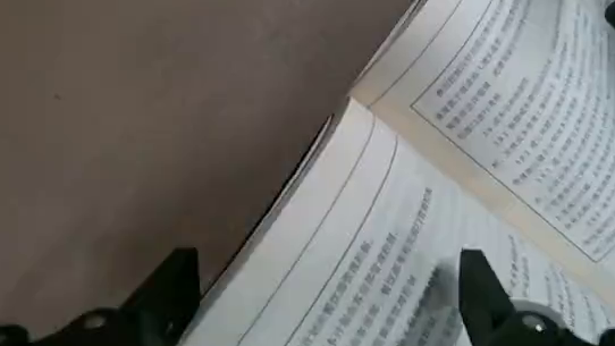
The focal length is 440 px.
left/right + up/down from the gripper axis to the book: Aiming the tool tip at the book without moving forward requires 8.7 cm to the right and 3.4 cm up.
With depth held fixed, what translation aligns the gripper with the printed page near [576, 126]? Before approaching the printed page near [576, 126], the arm must first move 10.8 cm to the right and 3.9 cm up.
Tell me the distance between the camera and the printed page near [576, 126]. The printed page near [576, 126] sits 19.8 cm from the camera.
